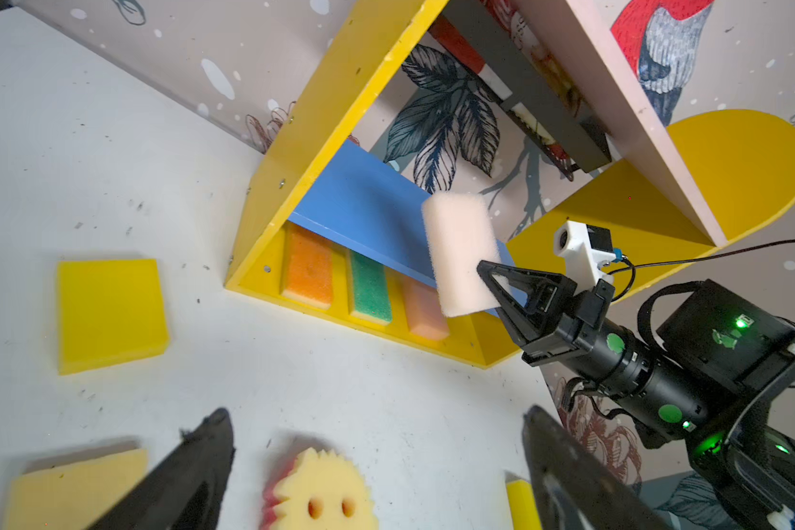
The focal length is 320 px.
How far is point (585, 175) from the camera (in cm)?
71.4
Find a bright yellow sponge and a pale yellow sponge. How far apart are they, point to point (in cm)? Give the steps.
Bright yellow sponge: at (112, 305), depth ≈ 27.7 cm
Pale yellow sponge: at (322, 495), depth ≈ 28.6 cm
Gap in the image plane ≈ 24.0 cm
Depth gap = 28.6 − 27.7 = 0.9 cm
Distance = √(gap in the image plane² + depth gap²) = √(24.0² + 0.9²) = 24.0 cm
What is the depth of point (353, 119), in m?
0.255
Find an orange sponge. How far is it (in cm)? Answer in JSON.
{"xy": [306, 265], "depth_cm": 44.0}
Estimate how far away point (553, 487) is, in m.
0.080
